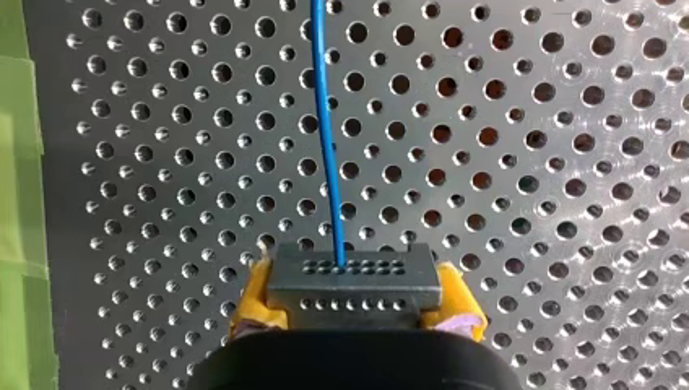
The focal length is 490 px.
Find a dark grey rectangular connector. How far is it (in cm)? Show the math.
Location: (374, 294)
Edges: (268, 286), (439, 286)
Size in pixels = 439 - 268 = 171 px
True size ≈ 4.0 cm
Depth = focal length × true size / size in pixels = 490 × 4.0 / 171 = 11.5 cm
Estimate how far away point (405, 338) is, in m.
0.080
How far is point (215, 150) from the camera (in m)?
0.232
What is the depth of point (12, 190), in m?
0.253
